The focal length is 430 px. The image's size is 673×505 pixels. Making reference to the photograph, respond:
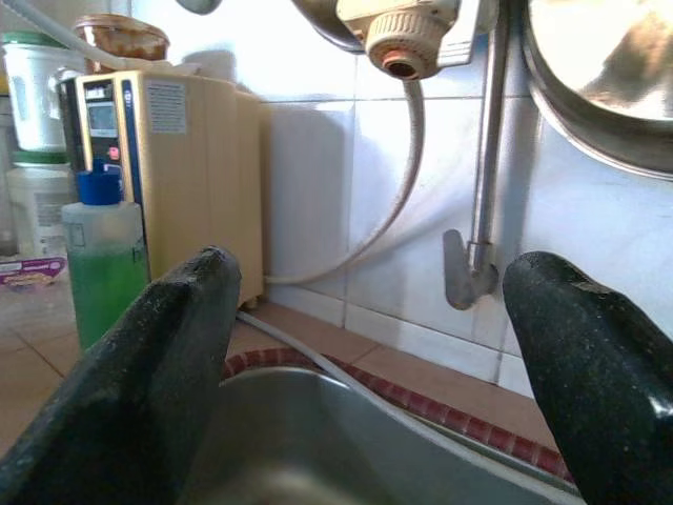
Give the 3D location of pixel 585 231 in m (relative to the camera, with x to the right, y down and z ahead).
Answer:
(0.203, -0.013, 0.345)

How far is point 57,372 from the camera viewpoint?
0.408 metres

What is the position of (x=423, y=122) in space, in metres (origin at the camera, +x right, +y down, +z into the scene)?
(0.062, -0.089, 0.301)

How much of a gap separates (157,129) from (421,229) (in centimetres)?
27.2

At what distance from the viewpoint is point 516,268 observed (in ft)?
0.321

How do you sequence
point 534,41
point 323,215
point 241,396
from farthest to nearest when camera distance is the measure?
point 323,215 > point 241,396 > point 534,41

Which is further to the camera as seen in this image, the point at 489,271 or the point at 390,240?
the point at 390,240

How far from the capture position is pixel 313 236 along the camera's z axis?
0.523 metres

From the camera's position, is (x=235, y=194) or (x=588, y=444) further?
(x=235, y=194)

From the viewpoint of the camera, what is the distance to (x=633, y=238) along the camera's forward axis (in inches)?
12.84

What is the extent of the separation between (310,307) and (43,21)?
400 mm

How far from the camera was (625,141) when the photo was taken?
0.917 feet

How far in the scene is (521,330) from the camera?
0.308ft

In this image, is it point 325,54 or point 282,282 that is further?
point 282,282

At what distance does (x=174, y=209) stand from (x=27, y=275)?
0.247 m

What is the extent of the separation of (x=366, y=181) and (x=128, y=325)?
0.412m

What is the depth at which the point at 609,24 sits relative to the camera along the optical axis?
0.860ft

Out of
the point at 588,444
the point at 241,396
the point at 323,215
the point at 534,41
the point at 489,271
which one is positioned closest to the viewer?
the point at 588,444

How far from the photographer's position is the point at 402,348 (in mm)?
476

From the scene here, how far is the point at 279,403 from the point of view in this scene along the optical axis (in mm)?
448

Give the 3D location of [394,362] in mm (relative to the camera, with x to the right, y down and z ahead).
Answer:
(63, 122, 455)

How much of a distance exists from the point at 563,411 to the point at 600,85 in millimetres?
265
